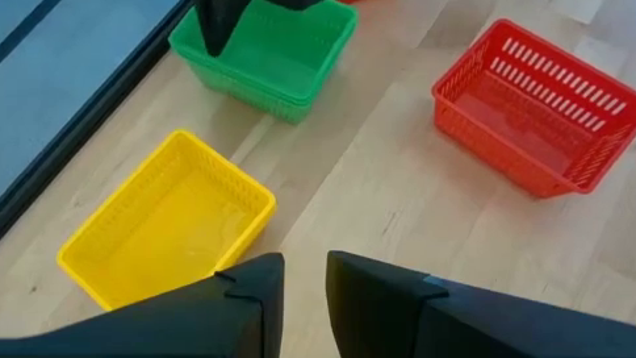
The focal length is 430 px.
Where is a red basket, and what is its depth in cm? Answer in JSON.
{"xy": [538, 112], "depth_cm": 43.0}
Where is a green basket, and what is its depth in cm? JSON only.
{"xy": [272, 67], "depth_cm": 46.6}
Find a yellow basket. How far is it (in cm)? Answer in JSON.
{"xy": [175, 225], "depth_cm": 39.3}
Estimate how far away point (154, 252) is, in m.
0.39
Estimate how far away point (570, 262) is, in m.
0.38
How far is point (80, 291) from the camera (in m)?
0.39
